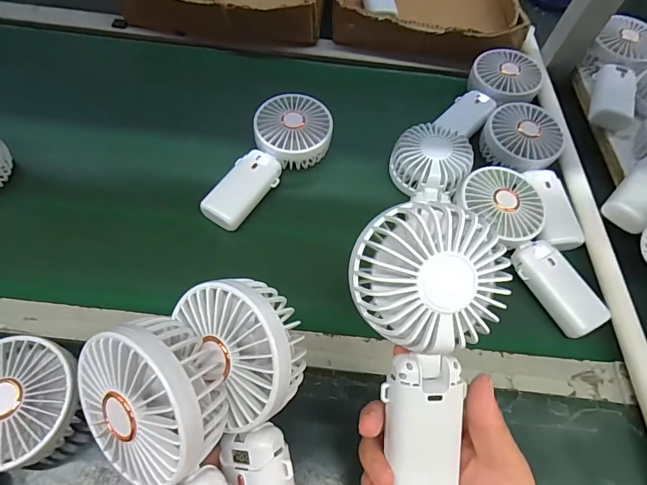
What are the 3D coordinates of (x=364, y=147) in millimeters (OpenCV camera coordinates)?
(61, -147, 632)

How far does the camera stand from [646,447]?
347mm

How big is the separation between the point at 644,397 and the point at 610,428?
0.133 ft

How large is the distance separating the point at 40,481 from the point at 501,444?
31.5 cm

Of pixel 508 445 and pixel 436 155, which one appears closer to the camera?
pixel 508 445

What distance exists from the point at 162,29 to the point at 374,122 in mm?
336

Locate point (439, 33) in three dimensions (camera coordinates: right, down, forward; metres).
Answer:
(0.156, -0.283, 0.560)

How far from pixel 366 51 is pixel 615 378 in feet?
1.598

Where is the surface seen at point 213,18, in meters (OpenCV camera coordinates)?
(-0.150, -0.304, 0.538)

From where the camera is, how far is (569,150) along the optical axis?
0.494m

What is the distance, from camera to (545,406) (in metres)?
0.353

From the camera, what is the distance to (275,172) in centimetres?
43.6

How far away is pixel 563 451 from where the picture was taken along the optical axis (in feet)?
1.109

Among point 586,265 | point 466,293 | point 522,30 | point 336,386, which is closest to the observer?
point 466,293

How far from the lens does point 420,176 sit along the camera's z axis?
0.446 meters

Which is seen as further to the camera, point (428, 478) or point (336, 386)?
point (336, 386)

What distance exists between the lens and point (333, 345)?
365 millimetres

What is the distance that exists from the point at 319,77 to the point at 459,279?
1.445ft

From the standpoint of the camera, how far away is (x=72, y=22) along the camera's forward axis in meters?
0.556

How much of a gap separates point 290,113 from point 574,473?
1.379ft

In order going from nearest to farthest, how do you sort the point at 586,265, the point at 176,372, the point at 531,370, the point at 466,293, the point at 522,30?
the point at 176,372, the point at 466,293, the point at 531,370, the point at 586,265, the point at 522,30

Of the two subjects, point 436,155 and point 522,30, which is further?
point 522,30

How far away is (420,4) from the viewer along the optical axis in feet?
2.212
